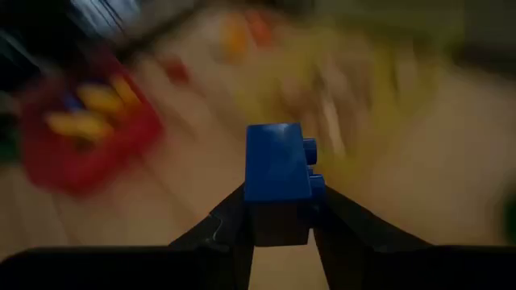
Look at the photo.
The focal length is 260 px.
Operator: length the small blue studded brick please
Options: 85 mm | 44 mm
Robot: 44 mm
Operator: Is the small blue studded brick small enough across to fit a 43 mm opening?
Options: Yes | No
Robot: Yes
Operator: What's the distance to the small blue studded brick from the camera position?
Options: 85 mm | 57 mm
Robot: 85 mm
